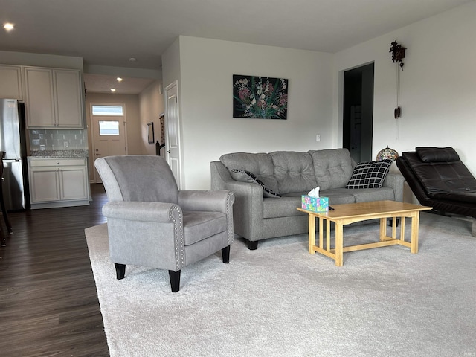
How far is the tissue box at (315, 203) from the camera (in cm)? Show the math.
Edges: (301, 202), (329, 205)
Physical span: about 23.4 cm
Span in pixels = sqrt((329 - 301)^2 + (205 - 202)^2) = 28 px
Focal length: about 340 px
Depth = focal length * physical span / span in pixels = 340 * 23.4 / 28 = 284.1 cm
